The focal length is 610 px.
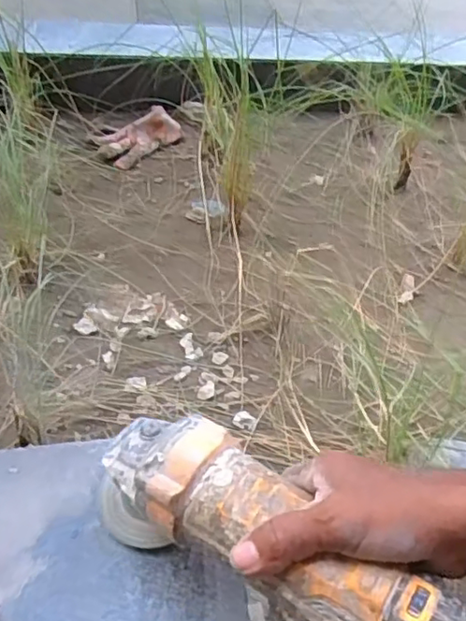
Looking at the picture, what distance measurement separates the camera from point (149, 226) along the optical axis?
88.7 cm

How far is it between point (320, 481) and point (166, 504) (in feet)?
0.318

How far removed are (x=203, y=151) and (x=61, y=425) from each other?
55.6 centimetres

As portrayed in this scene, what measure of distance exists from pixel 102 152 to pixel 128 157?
44 millimetres

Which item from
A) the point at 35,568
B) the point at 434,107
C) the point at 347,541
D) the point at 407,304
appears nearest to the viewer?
the point at 347,541

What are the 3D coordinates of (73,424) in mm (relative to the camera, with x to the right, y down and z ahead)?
(-168, 119, 648)

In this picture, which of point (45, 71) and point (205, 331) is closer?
point (205, 331)

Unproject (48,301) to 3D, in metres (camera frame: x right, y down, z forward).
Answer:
(-0.235, -0.012, 0.771)

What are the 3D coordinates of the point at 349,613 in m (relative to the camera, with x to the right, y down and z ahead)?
(0.061, 0.160, 0.331)

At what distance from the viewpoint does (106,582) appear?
17.34 inches

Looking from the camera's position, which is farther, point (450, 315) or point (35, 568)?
point (450, 315)

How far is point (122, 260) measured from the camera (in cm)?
83.8

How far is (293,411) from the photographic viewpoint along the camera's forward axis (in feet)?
2.265

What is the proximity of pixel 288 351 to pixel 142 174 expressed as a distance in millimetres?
425

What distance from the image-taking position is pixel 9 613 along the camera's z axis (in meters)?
0.421

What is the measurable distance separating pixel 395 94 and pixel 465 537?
35.73 inches

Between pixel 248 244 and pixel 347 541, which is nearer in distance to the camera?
pixel 347 541

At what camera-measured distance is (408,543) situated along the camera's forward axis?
12.64 inches

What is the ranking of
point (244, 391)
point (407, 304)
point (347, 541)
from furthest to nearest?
1. point (407, 304)
2. point (244, 391)
3. point (347, 541)

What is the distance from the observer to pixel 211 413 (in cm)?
68.0

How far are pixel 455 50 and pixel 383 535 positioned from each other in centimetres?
111.9

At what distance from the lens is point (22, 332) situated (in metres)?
0.737

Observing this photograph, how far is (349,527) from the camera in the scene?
1.074 ft
